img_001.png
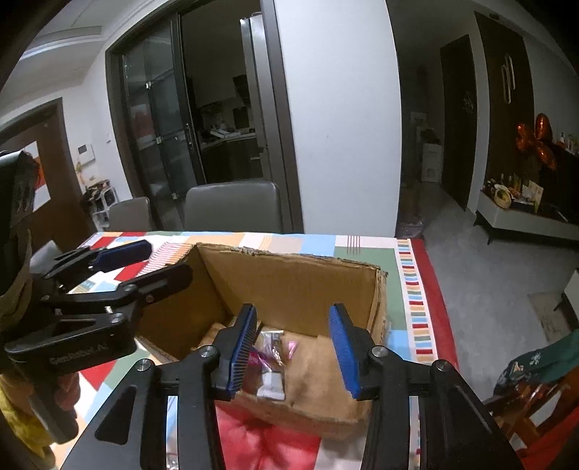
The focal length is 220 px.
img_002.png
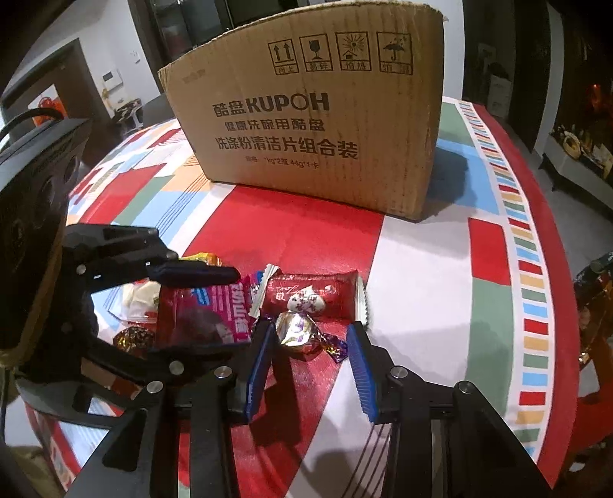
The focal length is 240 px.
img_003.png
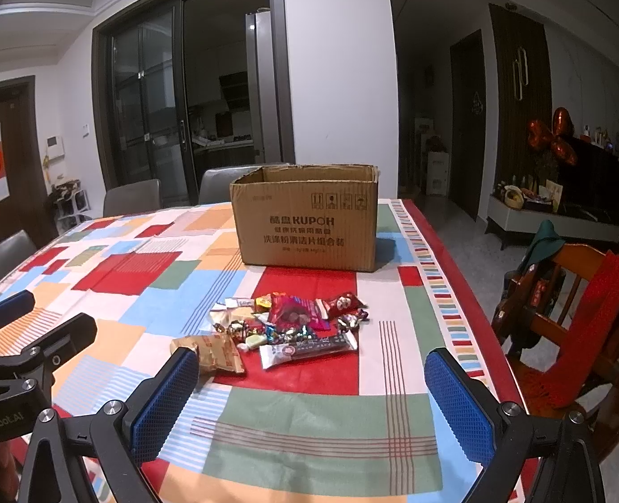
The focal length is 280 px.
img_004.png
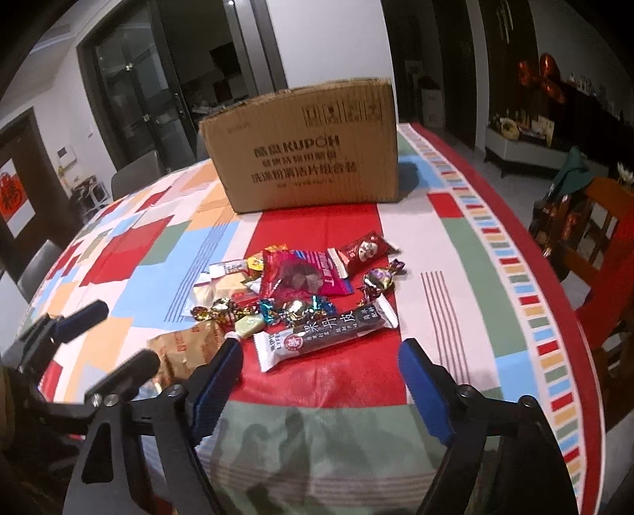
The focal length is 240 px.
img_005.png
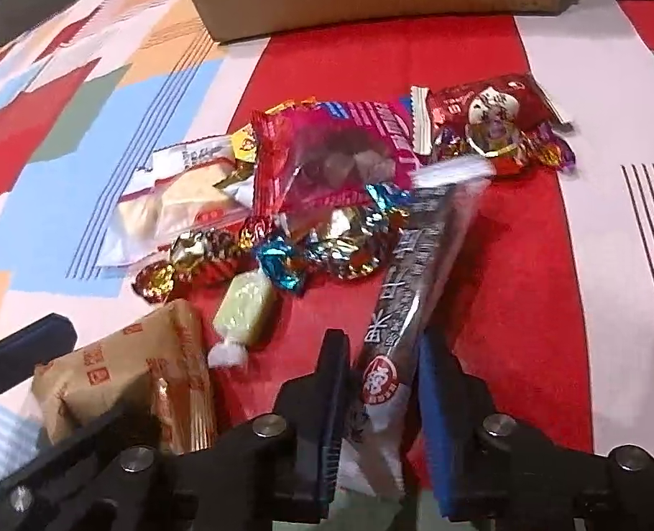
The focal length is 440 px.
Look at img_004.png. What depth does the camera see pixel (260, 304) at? 0.202m
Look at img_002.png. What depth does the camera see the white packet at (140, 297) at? 0.154m
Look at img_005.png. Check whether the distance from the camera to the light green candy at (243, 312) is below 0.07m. no
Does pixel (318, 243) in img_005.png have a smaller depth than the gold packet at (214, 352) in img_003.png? yes
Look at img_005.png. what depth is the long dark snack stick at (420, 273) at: 0.123m
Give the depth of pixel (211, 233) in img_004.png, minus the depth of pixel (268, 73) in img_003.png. -1.110m
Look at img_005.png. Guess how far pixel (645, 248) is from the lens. 0.124m
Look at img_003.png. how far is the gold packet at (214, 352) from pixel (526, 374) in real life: 0.659m
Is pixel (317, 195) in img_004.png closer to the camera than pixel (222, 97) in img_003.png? yes
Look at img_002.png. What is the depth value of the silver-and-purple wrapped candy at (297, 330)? 0.121m
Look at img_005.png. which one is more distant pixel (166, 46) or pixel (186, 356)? pixel (166, 46)
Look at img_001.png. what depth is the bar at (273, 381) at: 0.241m
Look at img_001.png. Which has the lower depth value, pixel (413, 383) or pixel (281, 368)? pixel (413, 383)
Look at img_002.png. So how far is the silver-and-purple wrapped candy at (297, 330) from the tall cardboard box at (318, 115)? 0.128m
